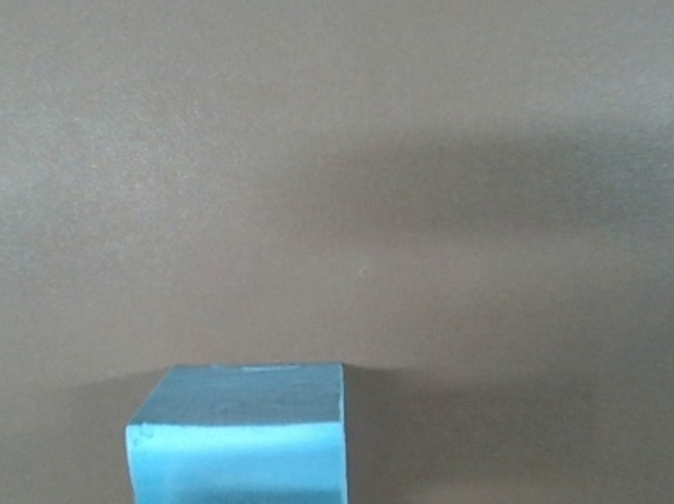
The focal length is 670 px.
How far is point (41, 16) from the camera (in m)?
0.205
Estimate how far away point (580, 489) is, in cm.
23.3
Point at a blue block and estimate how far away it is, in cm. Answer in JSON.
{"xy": [235, 446], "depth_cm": 17.6}
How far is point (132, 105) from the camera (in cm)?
21.0
